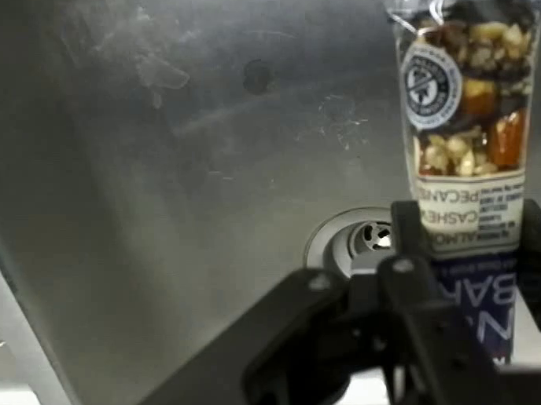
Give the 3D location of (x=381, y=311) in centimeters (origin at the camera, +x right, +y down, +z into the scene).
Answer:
(2.3, 2.3, 11.8)

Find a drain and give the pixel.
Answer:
(350, 243)

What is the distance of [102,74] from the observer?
397mm

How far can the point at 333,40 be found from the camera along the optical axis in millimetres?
353

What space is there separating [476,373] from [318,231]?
35.4 centimetres

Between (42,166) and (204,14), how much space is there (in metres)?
0.135

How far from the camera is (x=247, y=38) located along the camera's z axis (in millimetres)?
367

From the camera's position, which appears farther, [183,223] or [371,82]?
[183,223]

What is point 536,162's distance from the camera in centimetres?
35.8

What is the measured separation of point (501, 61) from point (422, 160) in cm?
3.0

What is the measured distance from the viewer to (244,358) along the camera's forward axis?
10.0 centimetres

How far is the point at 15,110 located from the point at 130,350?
0.193 metres

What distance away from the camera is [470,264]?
0.473 ft

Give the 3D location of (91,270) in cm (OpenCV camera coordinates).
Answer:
(-11.8, 4.5, 41.2)

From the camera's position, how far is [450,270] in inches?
5.74

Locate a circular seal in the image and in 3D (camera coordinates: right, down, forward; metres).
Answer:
[430,85], at (0.036, -0.027, 0.126)

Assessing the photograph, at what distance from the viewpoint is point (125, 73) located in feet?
1.306

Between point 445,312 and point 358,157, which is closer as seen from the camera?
point 445,312

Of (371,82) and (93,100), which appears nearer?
(371,82)
